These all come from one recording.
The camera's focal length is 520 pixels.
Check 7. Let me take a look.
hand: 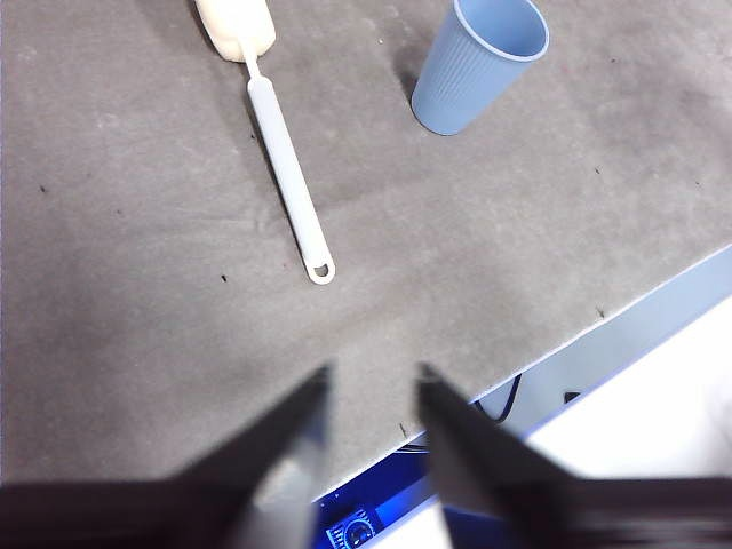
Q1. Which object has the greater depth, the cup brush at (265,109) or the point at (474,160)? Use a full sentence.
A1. Between the cup brush at (265,109) and the point at (474,160), the object deeper in the scene is the point at (474,160).

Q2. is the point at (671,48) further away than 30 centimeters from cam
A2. Yes.

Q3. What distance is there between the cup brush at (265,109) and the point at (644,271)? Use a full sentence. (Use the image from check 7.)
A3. From the cup brush at (265,109) to the point at (644,271) it is 37.5 centimeters.

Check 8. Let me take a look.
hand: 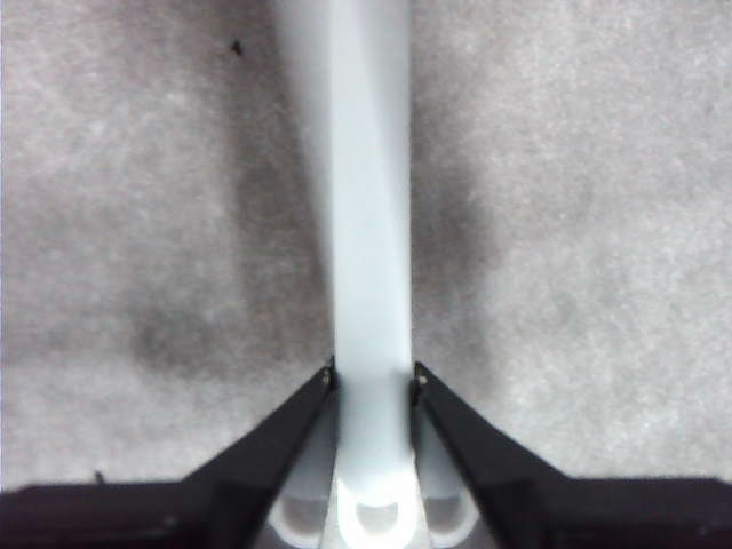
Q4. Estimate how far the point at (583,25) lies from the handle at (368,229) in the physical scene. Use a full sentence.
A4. The straight-line distance between the handle at (368,229) and the point at (583,25) is 10.2 centimeters.

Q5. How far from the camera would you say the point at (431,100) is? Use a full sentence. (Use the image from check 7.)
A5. The camera is separated from the point at (431,100) by 44.4 centimeters.

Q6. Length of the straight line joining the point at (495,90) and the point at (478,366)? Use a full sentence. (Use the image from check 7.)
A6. The distance separating the point at (495,90) and the point at (478,366) is roughly 22.0 centimeters.

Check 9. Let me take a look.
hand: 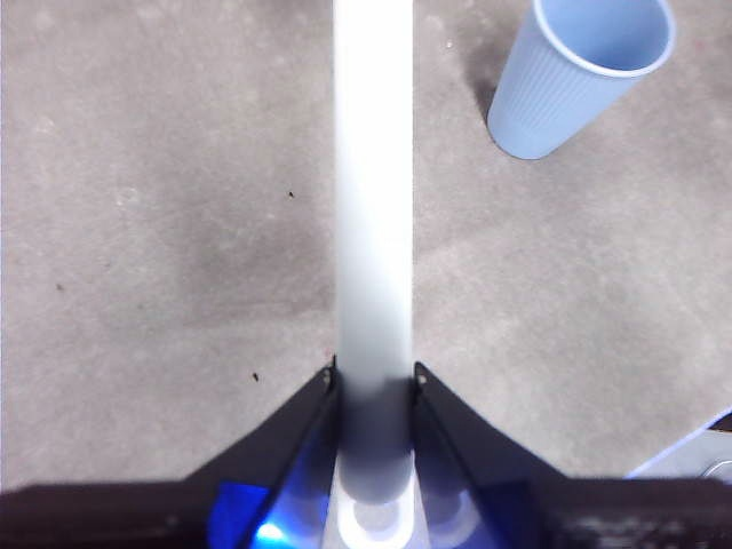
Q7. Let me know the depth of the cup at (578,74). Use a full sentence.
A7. Measured from the camera, the cup at (578,74) is 28.5 centimeters away.

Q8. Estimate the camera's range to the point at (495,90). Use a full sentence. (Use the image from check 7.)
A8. The point at (495,90) appears at a camera distance of 41.9 centimeters.

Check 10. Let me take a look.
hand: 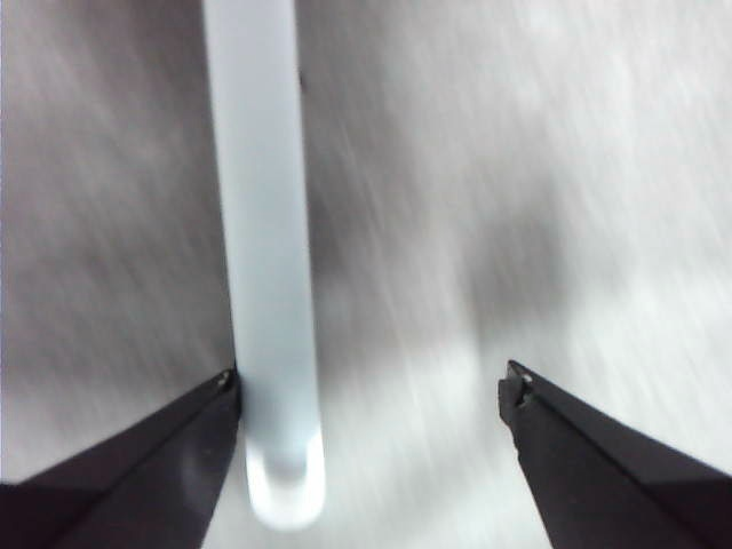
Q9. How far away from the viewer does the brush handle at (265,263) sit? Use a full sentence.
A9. Relative to the camera, the brush handle at (265,263) sits at a depth of 11.7 centimeters.

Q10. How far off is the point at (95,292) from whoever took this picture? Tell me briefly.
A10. The point at (95,292) is at a depth of 12.6 centimeters.

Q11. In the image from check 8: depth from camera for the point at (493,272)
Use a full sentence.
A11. From where the picture was taken, the point at (493,272) is about 15.3 centimeters away.

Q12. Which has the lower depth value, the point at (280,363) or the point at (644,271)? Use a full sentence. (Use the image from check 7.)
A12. For the point at (280,363) versus the point at (644,271), closer to the camera is the point at (280,363).

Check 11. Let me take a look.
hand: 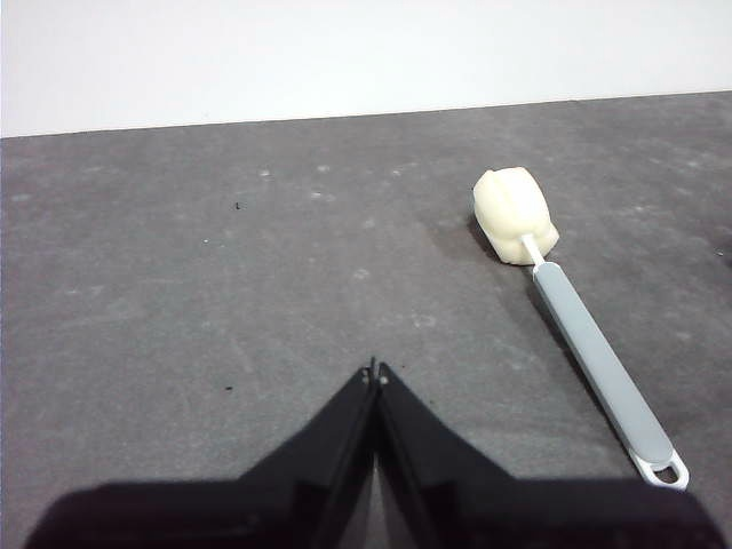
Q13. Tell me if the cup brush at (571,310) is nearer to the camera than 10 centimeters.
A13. No.

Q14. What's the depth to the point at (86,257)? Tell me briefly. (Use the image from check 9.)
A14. The point at (86,257) is at a depth of 31.0 centimeters.

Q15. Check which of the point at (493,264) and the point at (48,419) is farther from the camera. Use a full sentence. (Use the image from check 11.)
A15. Comparing how far the point at (493,264) and the point at (48,419) are from the camera, the farther is the point at (493,264).

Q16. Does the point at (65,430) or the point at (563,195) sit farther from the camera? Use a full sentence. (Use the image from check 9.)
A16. Of the point at (65,430) and the point at (563,195), the one with the larger depth is the point at (563,195).

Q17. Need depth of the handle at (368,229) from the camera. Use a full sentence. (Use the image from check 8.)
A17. Along the camera's viewing axis, the handle at (368,229) is 11.1 centimeters out.

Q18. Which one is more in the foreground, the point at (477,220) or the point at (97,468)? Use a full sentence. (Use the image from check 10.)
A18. Measured from the camera, the closer of the point at (477,220) and the point at (97,468) is the point at (97,468).

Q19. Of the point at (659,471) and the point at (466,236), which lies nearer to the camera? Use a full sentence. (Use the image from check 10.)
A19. Between the point at (466,236) and the point at (659,471), the nearer to the camera turns out to be the point at (659,471).

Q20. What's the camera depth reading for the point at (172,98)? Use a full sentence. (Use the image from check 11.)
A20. Along the camera's viewing axis, the point at (172,98) is 69.2 centimeters out.

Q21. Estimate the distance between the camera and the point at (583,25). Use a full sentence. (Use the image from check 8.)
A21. Seen from the camera, the point at (583,25) lies at a depth of 15.7 centimeters.

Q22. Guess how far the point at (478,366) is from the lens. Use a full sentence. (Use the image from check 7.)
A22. From the lens, the point at (478,366) is about 39.0 centimeters away.

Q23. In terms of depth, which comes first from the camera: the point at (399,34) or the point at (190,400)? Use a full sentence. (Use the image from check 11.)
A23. Comparing the point at (399,34) and the point at (190,400), the smaller distance from the camera belongs to the point at (190,400).

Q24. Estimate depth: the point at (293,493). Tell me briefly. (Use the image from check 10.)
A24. The point at (293,493) is at a depth of 12.7 centimeters.

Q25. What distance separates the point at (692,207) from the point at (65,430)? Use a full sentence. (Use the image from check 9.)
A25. The distance from the point at (692,207) to the point at (65,430) is 43.7 centimeters.

